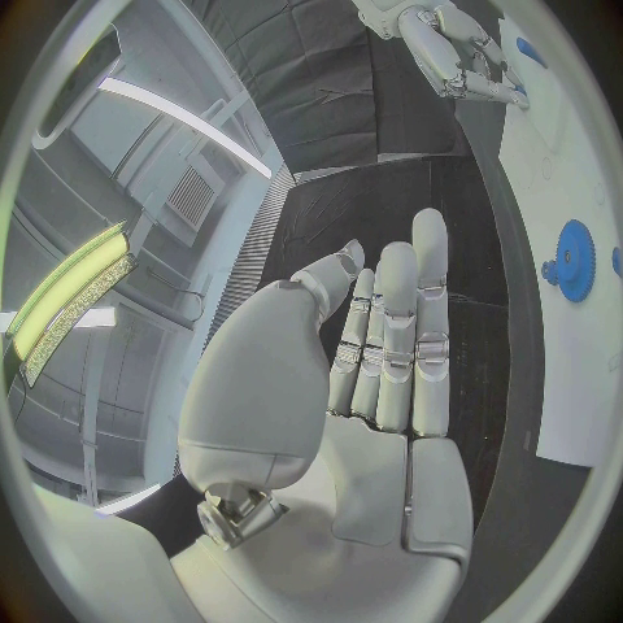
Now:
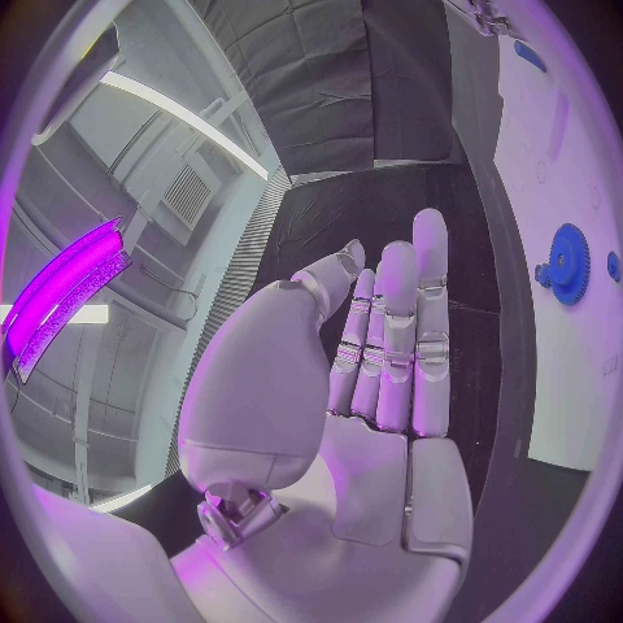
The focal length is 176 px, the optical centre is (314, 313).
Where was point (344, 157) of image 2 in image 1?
[347, 153]
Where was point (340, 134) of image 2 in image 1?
[343, 130]
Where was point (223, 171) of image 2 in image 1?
[227, 172]
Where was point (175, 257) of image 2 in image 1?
[181, 259]
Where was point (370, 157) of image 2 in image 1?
[374, 152]
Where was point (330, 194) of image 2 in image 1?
[334, 190]
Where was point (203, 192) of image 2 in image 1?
[207, 193]
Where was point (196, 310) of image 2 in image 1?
[203, 311]
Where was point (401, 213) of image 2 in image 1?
[406, 207]
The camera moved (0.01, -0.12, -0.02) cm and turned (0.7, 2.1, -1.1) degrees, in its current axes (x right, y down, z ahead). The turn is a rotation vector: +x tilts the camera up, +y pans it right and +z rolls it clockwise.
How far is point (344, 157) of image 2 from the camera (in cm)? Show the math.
In image 1: (347, 153)
Lens distortion: too large to triangulate
Estimated depth ≈ 95.7 cm
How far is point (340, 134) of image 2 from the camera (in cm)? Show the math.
In image 1: (343, 130)
Lens distortion: too large to triangulate
Estimated depth ≈ 82.8 cm
